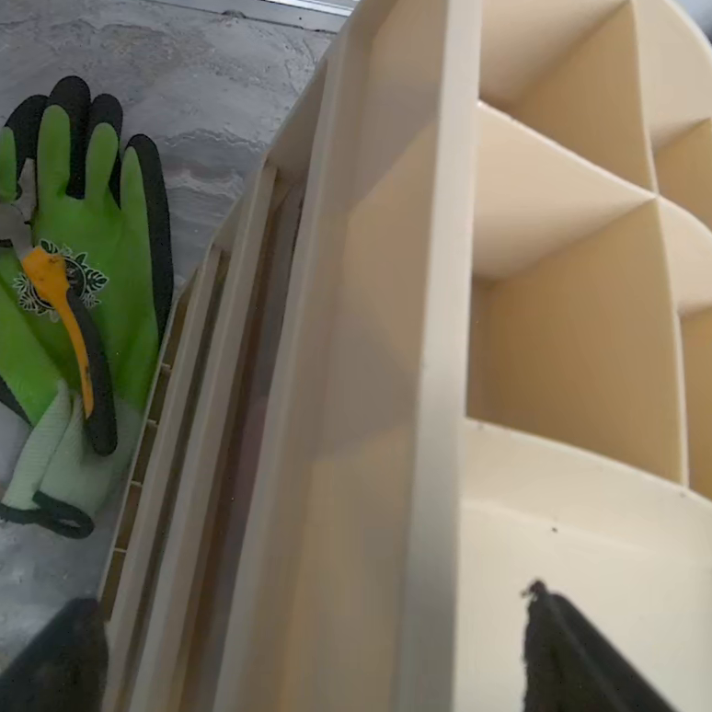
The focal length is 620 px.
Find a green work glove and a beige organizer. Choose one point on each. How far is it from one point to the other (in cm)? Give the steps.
Green work glove: at (104, 204), depth ≈ 35.6 cm
Beige organizer: at (472, 173), depth ≈ 10.6 cm
Gap across the image ≈ 15.3 cm
Depth gap = 35.6 − 10.6 = 25.0 cm
Total distance = √(gap across the image² + depth gap²) = √(15.3² + 25.0²) = 29.3 cm
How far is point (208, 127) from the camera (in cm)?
41.8
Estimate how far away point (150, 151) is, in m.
0.378
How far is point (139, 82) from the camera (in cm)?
40.8
